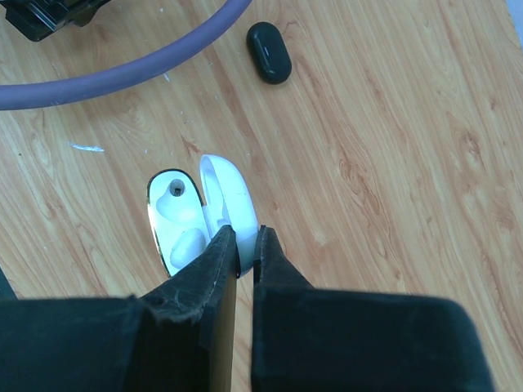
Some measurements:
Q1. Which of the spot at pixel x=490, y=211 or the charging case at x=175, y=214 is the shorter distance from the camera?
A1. the charging case at x=175, y=214

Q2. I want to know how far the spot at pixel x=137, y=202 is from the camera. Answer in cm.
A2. 34.6 cm

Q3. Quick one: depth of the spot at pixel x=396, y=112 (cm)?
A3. 44.1 cm

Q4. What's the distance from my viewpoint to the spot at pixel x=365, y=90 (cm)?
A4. 42.9 cm

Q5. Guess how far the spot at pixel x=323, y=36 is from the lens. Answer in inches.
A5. 16.2 in

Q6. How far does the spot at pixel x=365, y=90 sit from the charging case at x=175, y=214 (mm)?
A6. 355 mm

